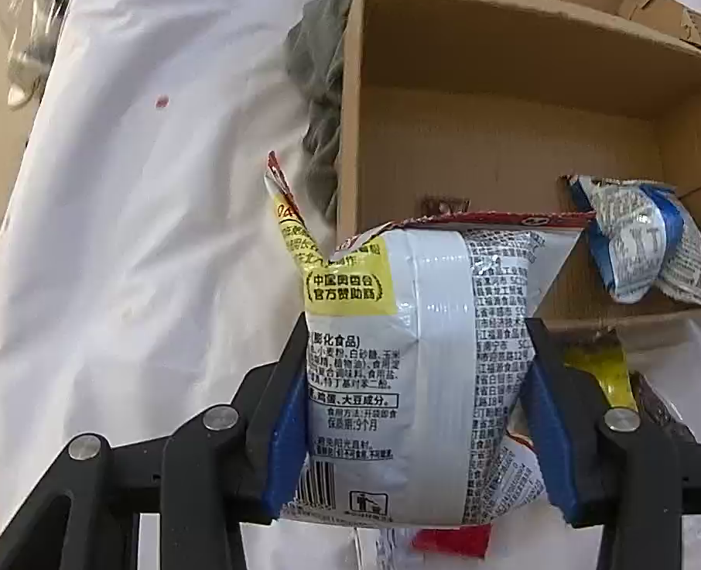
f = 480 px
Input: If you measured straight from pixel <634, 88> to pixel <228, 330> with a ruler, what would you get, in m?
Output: 0.34
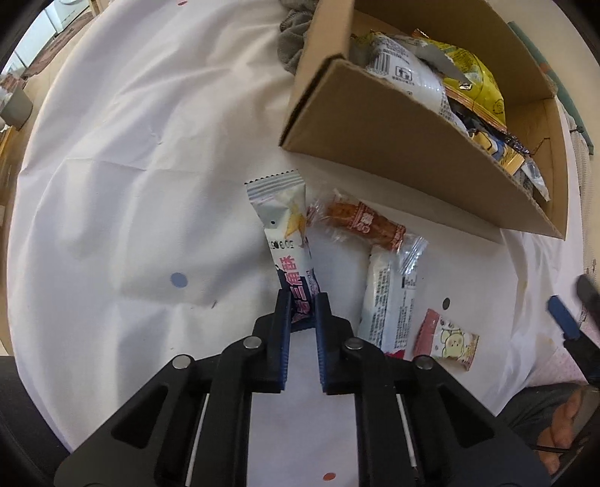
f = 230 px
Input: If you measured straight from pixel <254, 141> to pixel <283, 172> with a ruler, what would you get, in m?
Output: 0.03
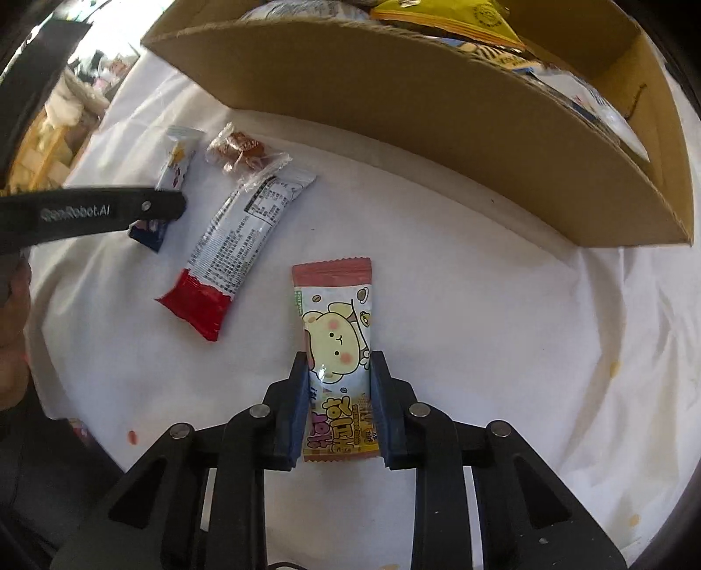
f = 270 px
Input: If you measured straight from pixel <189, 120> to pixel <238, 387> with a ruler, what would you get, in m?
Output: 0.19
